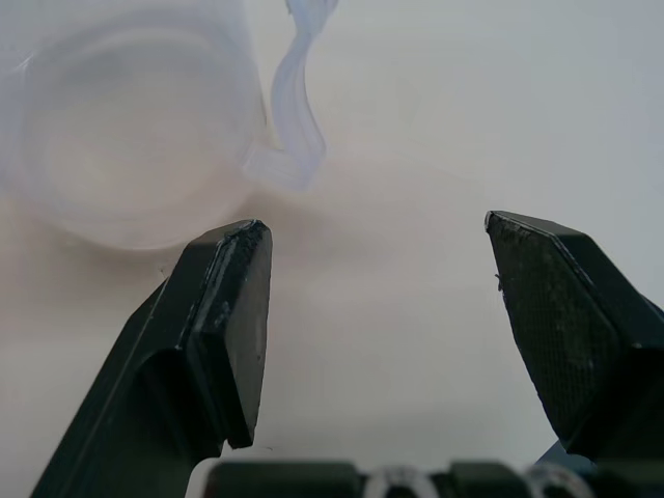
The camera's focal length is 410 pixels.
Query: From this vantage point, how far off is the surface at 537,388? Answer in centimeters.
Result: 7.4 centimeters
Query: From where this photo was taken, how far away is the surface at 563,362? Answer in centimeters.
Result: 6.6 centimeters
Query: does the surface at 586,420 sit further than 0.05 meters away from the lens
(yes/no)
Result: Yes
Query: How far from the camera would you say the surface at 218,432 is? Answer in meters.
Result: 0.064 meters
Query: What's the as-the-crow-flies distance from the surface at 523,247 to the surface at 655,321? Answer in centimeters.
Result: 2.8 centimeters
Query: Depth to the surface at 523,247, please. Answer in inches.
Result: 3.2 inches
